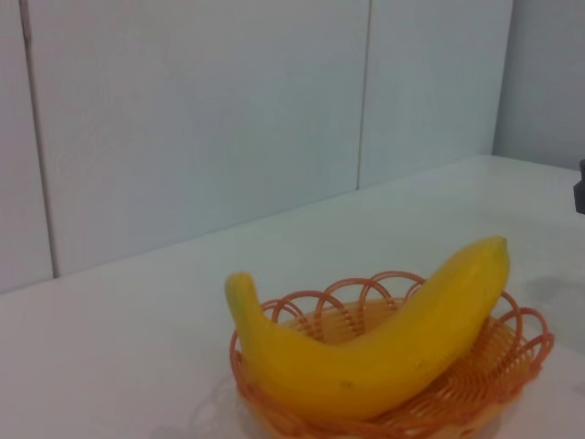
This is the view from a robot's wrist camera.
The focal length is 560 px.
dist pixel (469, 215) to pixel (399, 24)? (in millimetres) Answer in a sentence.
The distance is about 247 mm.

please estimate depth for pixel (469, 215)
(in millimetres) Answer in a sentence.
The depth is 619 mm.

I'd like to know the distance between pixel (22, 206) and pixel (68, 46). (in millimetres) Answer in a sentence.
It's about 120 mm.

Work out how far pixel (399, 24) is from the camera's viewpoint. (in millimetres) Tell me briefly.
Looks like 676 mm.

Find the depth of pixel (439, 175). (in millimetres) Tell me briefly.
Around 785 mm.

